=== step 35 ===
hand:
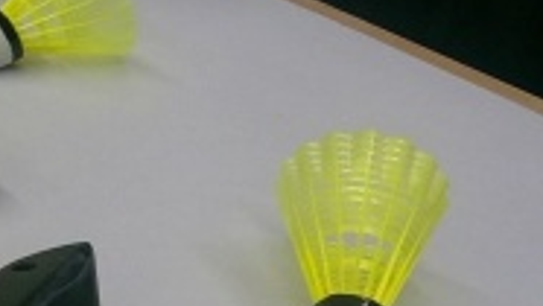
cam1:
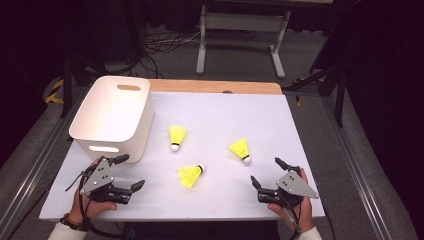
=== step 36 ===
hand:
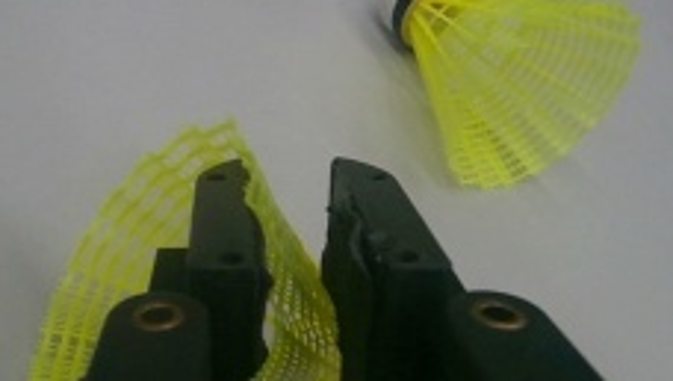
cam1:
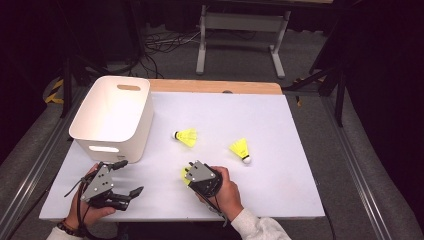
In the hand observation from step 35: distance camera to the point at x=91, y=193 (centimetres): 26.0
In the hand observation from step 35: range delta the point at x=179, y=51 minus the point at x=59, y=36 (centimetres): 6.3
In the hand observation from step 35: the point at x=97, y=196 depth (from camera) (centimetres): 25.8
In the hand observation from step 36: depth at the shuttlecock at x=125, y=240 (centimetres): 12.4
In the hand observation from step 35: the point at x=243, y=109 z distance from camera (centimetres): 35.5
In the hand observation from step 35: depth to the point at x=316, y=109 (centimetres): 37.5
